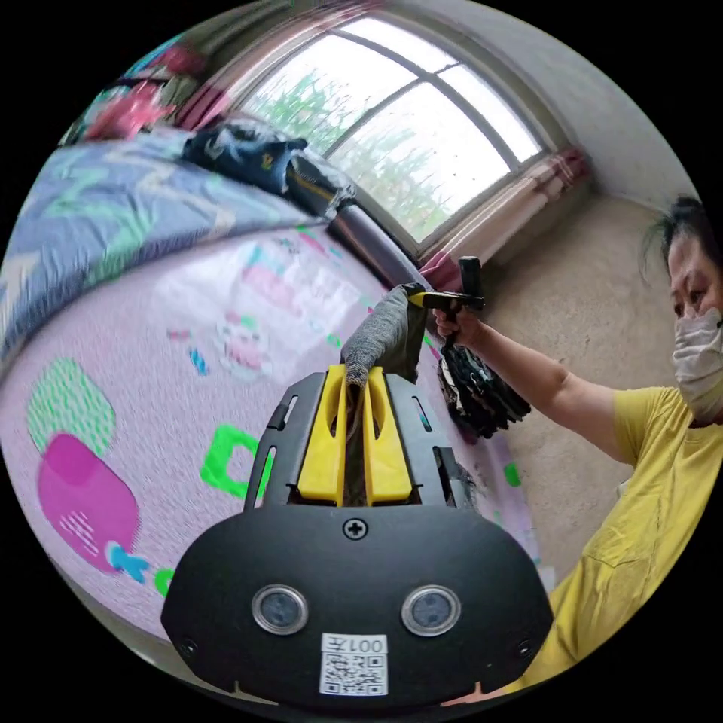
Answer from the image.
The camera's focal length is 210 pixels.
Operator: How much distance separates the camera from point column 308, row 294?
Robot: 63 cm
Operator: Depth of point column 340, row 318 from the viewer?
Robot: 69 cm
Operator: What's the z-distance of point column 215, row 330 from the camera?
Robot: 33 cm
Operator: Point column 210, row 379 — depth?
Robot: 28 cm
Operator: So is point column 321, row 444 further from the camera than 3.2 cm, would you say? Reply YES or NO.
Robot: YES
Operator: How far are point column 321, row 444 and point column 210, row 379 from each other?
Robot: 30 cm
